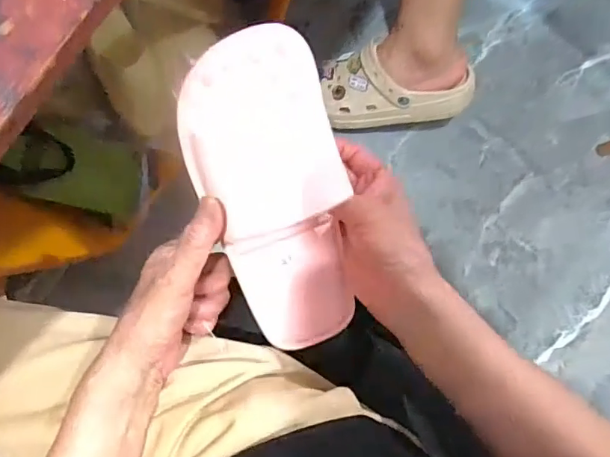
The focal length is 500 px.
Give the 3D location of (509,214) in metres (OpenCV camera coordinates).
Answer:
(0.351, -0.024, 0.904)

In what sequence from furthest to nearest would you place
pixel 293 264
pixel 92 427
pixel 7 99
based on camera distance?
pixel 293 264, pixel 92 427, pixel 7 99

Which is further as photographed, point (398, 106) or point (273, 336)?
point (398, 106)

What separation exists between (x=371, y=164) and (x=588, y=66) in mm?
743

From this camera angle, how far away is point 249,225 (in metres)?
0.32

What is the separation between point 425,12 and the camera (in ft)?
2.16

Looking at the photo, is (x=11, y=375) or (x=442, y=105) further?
(x=442, y=105)

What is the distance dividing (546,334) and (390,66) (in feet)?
1.74

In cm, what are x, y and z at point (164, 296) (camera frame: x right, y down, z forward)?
(-8.7, 4.2, 30.2)

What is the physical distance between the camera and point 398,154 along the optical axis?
2.848ft

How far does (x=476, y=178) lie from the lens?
2.927 feet

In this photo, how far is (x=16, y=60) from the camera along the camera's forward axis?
0.17 m

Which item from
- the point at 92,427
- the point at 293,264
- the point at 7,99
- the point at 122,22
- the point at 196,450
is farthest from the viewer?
the point at 122,22

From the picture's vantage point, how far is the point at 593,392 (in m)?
0.91

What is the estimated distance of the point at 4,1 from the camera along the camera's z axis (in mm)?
170

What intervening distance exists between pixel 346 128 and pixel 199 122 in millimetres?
517

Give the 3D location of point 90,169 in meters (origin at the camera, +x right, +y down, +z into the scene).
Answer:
(-0.288, -0.080, 0.651)

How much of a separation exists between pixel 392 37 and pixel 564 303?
54.8cm

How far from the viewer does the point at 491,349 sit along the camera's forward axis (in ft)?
1.08

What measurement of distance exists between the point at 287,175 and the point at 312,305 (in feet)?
0.39

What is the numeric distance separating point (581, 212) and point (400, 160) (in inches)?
13.34

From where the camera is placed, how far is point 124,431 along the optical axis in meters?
0.30

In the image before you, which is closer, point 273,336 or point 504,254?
point 273,336
